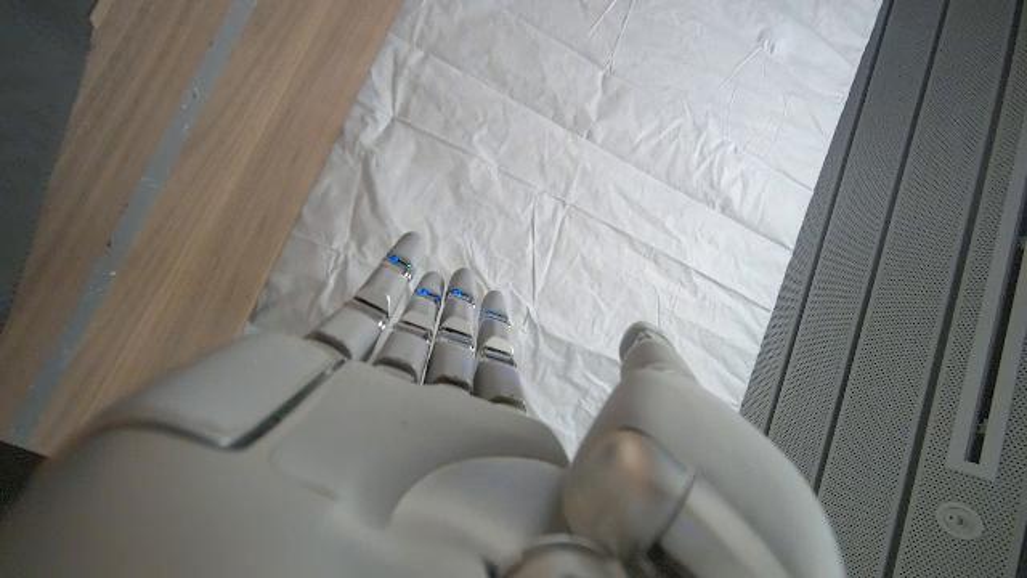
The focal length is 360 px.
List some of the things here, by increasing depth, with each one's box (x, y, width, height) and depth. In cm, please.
- brown wooden board: [30, 0, 370, 453]; 32.0 cm
- white crumpled sheet: [250, 0, 629, 451]; 61.5 cm
- gray perforated metal panel: [769, 0, 176, 485]; 124.2 cm
- gray perforated metal panel: [740, 0, 151, 432]; 136.0 cm

